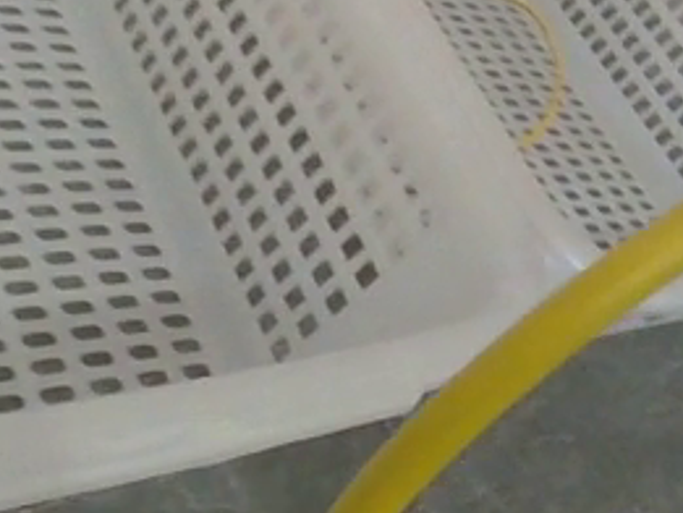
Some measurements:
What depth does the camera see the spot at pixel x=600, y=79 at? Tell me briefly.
About 54.3 cm.

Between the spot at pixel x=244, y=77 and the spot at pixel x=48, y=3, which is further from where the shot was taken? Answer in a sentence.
The spot at pixel x=48, y=3 is further.

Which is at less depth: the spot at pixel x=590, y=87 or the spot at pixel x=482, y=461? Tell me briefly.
Closer: the spot at pixel x=482, y=461

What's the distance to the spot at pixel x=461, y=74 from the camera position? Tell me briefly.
31.0 cm or so.

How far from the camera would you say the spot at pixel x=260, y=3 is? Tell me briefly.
Looks like 34.1 cm.

